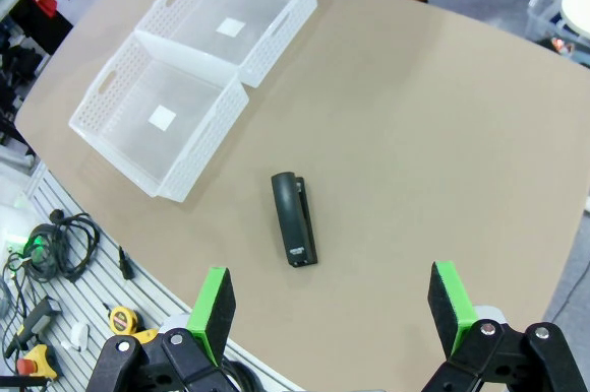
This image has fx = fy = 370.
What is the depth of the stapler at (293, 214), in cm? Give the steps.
True size: about 11.8 cm
Endpoints: (286, 171), (302, 266)
Size in pixels = sqrt((302 - 286)^2 + (266 - 171)^2) = 96 px
Depth = focal length * true size / size in pixels = 370 * 11.8 / 96 = 45.5 cm
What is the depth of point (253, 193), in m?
0.51
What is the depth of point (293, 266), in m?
0.46
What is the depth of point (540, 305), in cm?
37.7
